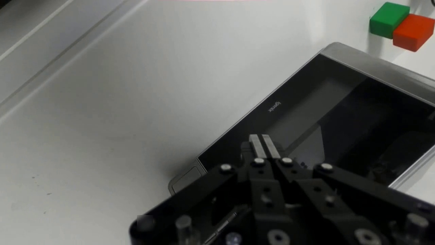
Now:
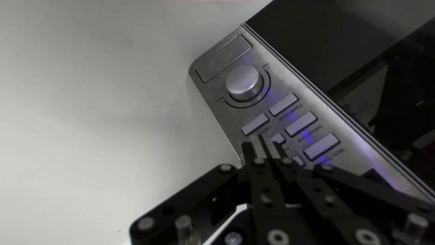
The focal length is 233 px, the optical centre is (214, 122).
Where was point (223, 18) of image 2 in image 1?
[185, 157]
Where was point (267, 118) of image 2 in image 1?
hidden
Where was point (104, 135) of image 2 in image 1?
[116, 227]
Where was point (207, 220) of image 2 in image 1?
on the gripper
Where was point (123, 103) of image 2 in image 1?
[129, 208]
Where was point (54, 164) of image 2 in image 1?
out of view
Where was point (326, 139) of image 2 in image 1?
hidden
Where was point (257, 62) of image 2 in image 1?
hidden
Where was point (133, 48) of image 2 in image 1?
[137, 181]
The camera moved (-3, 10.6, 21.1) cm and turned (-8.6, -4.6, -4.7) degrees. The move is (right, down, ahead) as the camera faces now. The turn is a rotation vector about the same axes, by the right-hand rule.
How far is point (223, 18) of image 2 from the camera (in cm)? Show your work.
Same point in image 1: (185, 157)
Lens distortion: small
With the camera's turn undone = (185, 157) rotated by (8.6, 4.6, 4.7) degrees = (203, 120)
Shift in y = 120 - 18 = 102 px
Pixels from centre = 120 - 122 = -2 px
Depth = (focal length · move down - pixels from centre · move ahead) / shift = (233 · 10.6 - (-2) · 21.1) / 102 = (2469.8 - (-42.2)) / 102 = 2512 / 102 = 24.6 cm
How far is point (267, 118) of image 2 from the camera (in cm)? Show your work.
Same point in image 1: hidden, so can't triangulate
Depth ≈ 18.5 cm
